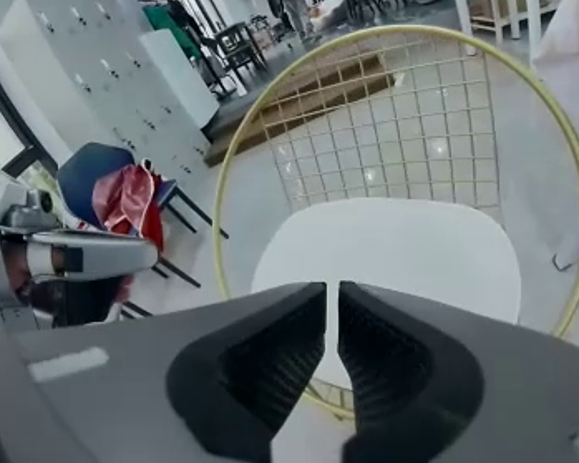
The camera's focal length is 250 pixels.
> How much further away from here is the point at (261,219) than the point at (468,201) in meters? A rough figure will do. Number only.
0.6
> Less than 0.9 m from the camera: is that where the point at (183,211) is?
No.
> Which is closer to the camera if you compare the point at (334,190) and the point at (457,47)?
point at (334,190)
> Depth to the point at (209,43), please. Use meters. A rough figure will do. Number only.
2.7
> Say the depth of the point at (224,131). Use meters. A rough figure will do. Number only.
2.3
